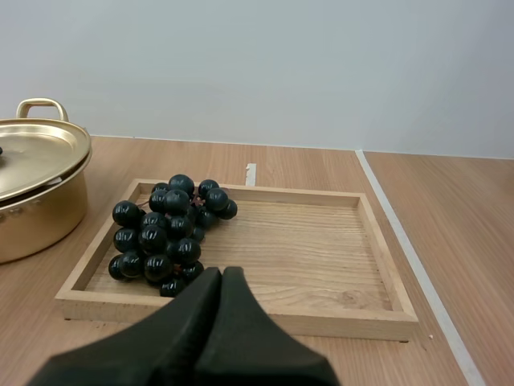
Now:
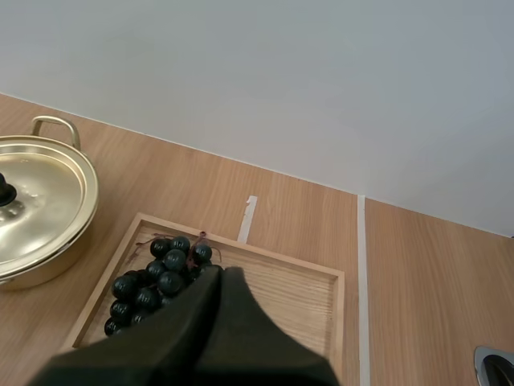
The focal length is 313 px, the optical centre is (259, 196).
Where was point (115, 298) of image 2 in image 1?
[118, 252]
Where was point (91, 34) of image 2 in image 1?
[73, 36]
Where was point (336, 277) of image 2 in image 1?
[357, 200]
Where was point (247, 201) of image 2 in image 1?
[246, 167]
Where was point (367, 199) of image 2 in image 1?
[365, 151]
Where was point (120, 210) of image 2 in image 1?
[116, 189]
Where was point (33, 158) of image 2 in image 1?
[20, 134]
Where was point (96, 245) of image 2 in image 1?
[93, 218]
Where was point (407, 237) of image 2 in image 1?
[417, 172]
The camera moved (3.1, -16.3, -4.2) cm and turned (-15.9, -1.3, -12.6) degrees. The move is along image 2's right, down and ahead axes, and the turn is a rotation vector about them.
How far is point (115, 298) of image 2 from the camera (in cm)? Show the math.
Match in image 1: (118, 252)
Lens distortion: small
With the camera's turn undone = (118, 252) rotated by (15.9, 1.3, 12.6) degrees = (127, 134)
Shift in y = 134 − 298 = -164 px
Pixels from centre = 134 − 196 = -62 px
Depth = (focal length × move down − pixels from centre × move ahead) ÷ shift = (313 × (-16.3) − (-62) × (-4.2)) ÷ (-164) = (-5101.9 − 260.4) ÷ (-164) = -5362.3 ÷ (-164) = 32.7 cm
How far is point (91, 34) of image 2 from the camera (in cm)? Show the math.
Match in image 1: (73, 36)
Lens distortion: small
With the camera's turn undone = (73, 36) rotated by (15.9, 1.3, 12.6) degrees = (98, -141)
Shift in y = -141 − 34 = -175 px
Pixels from centre = -141 − 196 = -337 px
Depth = (focal length × move down − pixels from centre × move ahead) ÷ shift = (313 × (-16.3) − (-337) × (-4.2)) ÷ (-175) = (-5101.9 − 1415.4) ÷ (-175) = -6517.3 ÷ (-175) = 37.2 cm
